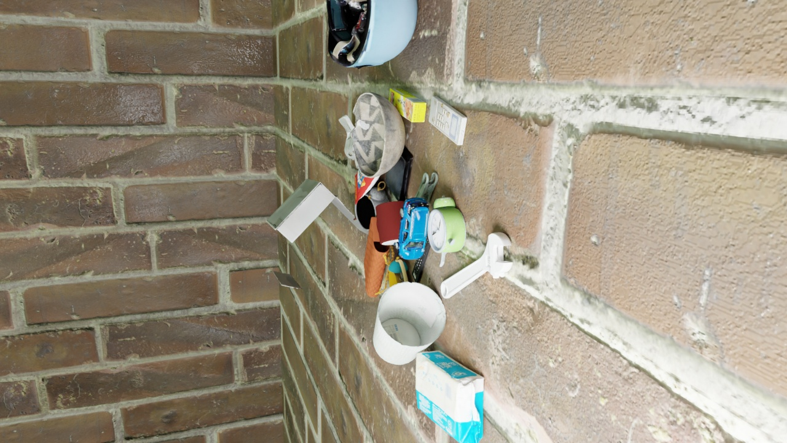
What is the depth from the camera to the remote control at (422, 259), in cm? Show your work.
Opposite edges: (427, 242), (414, 281)
Physical size across the view ≈ 8.7 cm
Size in pixels = √((427 − 414)² + (281 − 242)²) = 41 px
Focal length ≈ 560 px
Depth = focal length × physical size / size in pixels = 560 × 8.7 / 41 = 118.8 cm
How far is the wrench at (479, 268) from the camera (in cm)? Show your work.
Opposite edges: (443, 298), (507, 235)
Physical size across the view ≈ 15.3 cm
Size in pixels = √((507 − 443)² + (298 − 235)²) = 90 px
Depth = focal length × physical size / size in pixels = 560 × 15.3 / 90 = 95.2 cm
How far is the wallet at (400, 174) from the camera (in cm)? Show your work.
Opposite edges: (405, 147), (397, 200)
Physical size across the view ≈ 11.9 cm
Size in pixels = √((405 − 397)² + (200 − 147)²) = 54 px
Depth = focal length × physical size / size in pixels = 560 × 11.9 / 54 = 123.4 cm
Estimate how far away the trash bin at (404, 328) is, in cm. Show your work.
Opposite edges: (404, 281), (404, 364)
Physical size across the view ≈ 16.8 cm
Size in pixels = 364 − 281 = 83 px
Depth = focal length × physical size / size in pixels = 560 × 16.8 / 83 = 113.3 cm
